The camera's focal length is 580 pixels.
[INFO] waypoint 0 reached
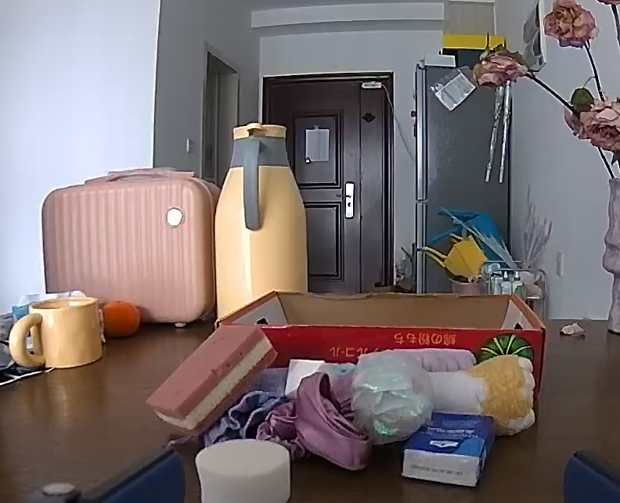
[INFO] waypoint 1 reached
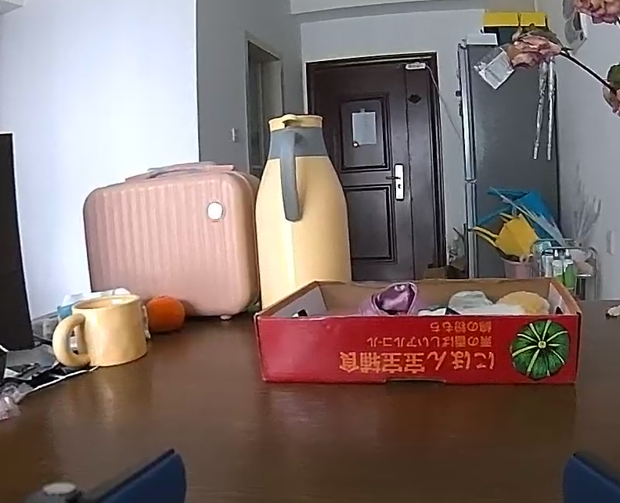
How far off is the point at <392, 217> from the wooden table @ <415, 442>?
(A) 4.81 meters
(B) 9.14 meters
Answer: A
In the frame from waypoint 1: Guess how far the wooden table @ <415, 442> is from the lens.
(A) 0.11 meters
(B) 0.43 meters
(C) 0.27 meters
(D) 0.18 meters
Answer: B
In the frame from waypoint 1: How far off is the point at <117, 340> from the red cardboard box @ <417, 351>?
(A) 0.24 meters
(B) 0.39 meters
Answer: B
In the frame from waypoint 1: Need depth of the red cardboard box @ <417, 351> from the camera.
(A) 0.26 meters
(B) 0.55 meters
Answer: B
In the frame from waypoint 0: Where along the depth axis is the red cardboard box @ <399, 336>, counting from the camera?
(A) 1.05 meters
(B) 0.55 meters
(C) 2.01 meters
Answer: B
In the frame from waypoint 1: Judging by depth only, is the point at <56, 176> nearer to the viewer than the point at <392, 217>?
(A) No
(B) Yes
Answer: B
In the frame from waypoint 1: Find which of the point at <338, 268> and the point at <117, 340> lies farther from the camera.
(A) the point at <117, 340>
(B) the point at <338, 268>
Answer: B
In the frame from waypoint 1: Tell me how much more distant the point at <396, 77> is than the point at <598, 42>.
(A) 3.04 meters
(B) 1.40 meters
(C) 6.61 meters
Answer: A
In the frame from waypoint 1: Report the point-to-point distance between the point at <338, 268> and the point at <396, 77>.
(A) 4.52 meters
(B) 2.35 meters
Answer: A
